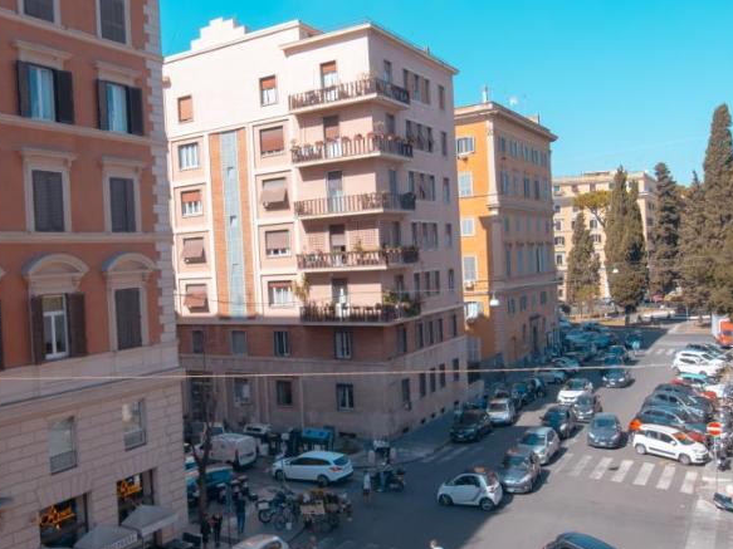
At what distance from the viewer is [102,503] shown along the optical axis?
20.7m

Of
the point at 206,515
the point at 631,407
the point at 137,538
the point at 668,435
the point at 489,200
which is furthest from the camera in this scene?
the point at 489,200

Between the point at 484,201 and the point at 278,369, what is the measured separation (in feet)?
73.7

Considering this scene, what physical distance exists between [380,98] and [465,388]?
19.7 metres

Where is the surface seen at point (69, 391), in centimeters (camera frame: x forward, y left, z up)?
(1978, 799, -314)

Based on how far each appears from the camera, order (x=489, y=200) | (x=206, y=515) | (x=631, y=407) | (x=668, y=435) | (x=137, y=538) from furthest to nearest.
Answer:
(x=489, y=200), (x=631, y=407), (x=668, y=435), (x=206, y=515), (x=137, y=538)

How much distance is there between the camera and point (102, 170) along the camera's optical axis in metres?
21.4

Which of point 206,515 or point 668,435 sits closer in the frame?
point 206,515

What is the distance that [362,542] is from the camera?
80.0ft

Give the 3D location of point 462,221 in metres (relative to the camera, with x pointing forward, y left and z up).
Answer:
(55.38, -6.51, 3.70)

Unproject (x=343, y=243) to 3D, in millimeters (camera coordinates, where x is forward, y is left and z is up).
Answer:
(38813, 1279, 1567)

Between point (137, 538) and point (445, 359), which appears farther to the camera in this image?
point (445, 359)

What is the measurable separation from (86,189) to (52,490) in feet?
27.0

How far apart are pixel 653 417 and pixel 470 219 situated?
2180cm

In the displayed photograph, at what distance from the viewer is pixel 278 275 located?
132ft

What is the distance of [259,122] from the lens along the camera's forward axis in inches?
1591

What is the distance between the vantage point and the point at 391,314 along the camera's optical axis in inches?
1472

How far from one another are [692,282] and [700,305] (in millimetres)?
6699

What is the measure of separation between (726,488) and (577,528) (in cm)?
691

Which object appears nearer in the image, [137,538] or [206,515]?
[137,538]

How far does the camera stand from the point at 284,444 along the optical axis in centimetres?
3624

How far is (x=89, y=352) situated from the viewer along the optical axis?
2055cm

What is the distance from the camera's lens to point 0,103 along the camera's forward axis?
18.6 m
